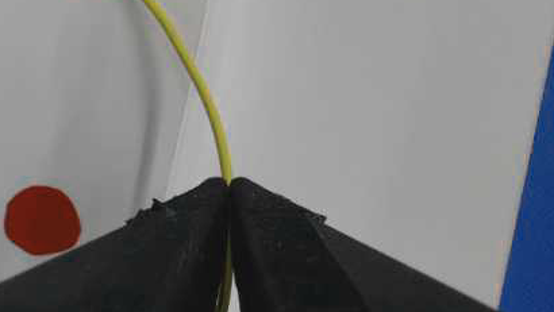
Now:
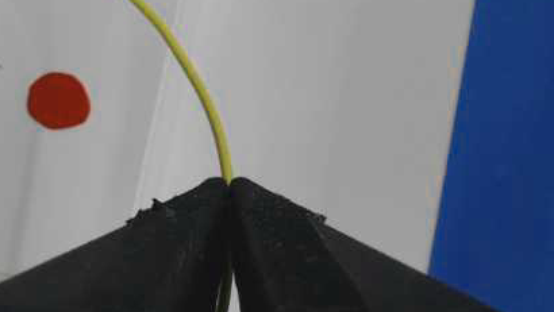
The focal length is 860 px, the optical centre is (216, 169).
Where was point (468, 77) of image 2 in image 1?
[535, 165]
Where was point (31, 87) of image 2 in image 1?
[9, 204]
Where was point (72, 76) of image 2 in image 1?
[59, 190]
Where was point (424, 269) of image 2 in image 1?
out of view
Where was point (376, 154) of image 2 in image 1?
[423, 259]
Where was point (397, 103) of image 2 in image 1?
[451, 197]
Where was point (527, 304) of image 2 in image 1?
out of view
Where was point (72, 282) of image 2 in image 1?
on the gripper
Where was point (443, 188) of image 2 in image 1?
[501, 297]
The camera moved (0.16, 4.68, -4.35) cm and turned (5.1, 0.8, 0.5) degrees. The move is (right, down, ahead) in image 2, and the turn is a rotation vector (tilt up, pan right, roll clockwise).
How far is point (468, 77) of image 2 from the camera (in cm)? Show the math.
In image 1: (535, 165)
Lens distortion: small
Corrected for the turn = (535, 165) rotated by (-5.1, -0.8, -0.5) degrees = (523, 239)
Shift in y = 239 - 77 = 162 px
Pixels from centre = 239 - 169 = 70 px
Depth = (focal length · move down - pixels from centre · move ahead) / shift = (860 · 4.68 - 70 · (-4.35)) / 162 = (4024.8 - (-304.5)) / 162 = 4329.3 / 162 = 26.7 cm
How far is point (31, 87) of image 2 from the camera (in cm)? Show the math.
In image 1: (9, 204)
Lens distortion: small
Corrected for the turn = (9, 204) rotated by (-5.1, -0.8, -0.5) degrees = (-5, 283)
Shift in y = 283 - 87 = 196 px
Pixels from centre = 283 - 169 = 114 px
Depth = (focal length · move down - pixels from centre · move ahead) / shift = (860 · 4.68 - 114 · (-4.35)) / 196 = (4024.8 - (-495.9)) / 196 = 4520.7 / 196 = 23.1 cm
